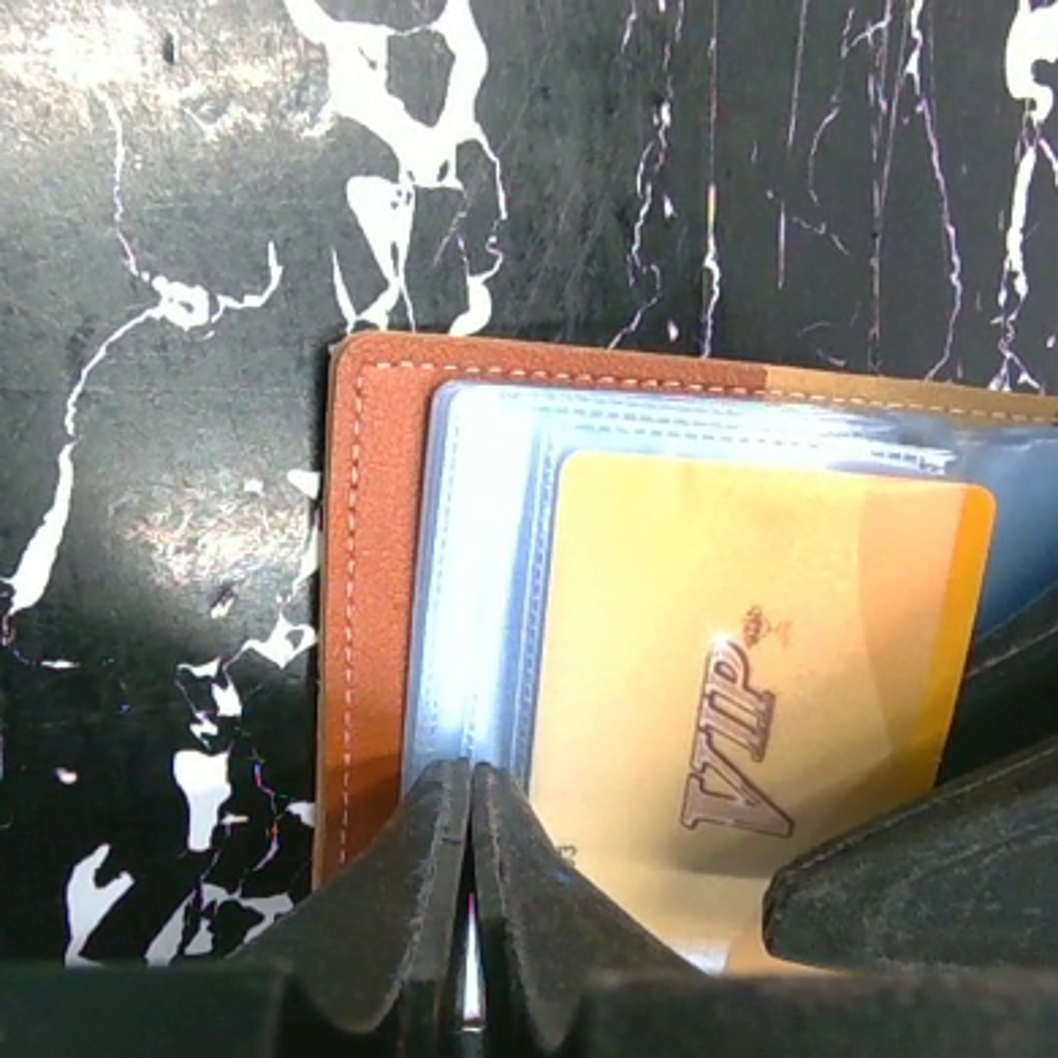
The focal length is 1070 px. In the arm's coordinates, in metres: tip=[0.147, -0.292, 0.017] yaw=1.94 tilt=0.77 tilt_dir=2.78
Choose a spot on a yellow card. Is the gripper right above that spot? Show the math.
Yellow card: at (755, 638)
Spot straight below the gripper: (431, 765)
Gap right in the image ≈ 0.029 m
Gap up in the image ≈ 0.024 m
Image right, in the arm's axes = (cos(yaw), sin(yaw)) = (cos(1.94), sin(1.94)) = (-0.361, 0.933)
Image up, in the arm's axes = (-sin(yaw), cos(yaw)) = (-0.933, -0.361)
Move = gap right × image right + gap up × image up = 0.029 × (-0.361, 0.933) + 0.024 × (-0.933, -0.361) = (-0.033, 0.018) m
New position = tip + move = (0.147, -0.292) + (-0.033, 0.018) = (0.114, -0.274) m
Distance to move = √((-0.033)² + 0.018²) = 0.038 m
Lined up (within 0.02 m)? 0.038 ≥ 0.02, so no
